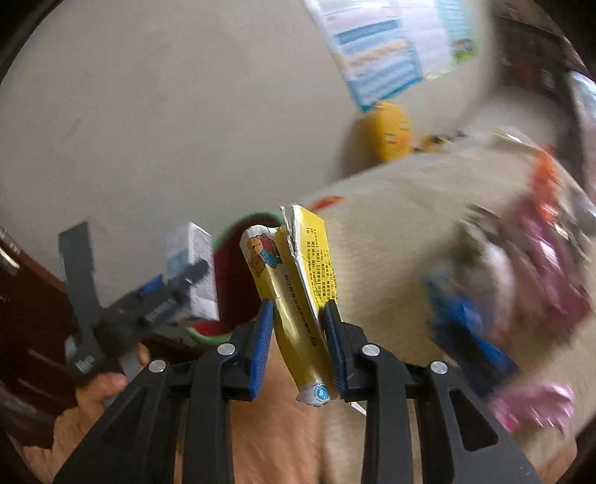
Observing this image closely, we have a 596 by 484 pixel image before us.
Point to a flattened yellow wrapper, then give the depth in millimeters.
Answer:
(298, 283), 121 millimeters

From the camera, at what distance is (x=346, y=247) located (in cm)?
31.6

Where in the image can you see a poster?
[384, 45]

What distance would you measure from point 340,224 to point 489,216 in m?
0.21

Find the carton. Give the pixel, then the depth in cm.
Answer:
[202,298], 21.6 cm

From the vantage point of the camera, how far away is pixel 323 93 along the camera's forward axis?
20.82 inches

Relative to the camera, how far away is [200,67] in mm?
351

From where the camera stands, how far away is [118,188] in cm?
40.8

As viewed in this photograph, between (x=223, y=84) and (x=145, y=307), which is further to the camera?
(x=223, y=84)

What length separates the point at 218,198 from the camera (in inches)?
22.49

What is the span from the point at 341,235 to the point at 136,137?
1.597ft

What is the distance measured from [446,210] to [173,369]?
0.34 metres

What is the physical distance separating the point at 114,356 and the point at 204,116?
1.663 ft

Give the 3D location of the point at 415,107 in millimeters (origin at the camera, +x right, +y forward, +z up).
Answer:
(475, 703, 579)

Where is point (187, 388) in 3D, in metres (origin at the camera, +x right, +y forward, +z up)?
(-0.038, 0.062, -0.048)

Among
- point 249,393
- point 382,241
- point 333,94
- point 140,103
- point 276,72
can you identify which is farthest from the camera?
point 333,94

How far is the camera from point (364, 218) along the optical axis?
330 millimetres

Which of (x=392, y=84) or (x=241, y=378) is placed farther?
(x=392, y=84)

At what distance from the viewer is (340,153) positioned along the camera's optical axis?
678mm

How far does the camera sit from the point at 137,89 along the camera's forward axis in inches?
12.03

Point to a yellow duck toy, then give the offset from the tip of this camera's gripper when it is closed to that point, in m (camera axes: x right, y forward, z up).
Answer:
(387, 130), offset (0.278, 0.477, 0.412)
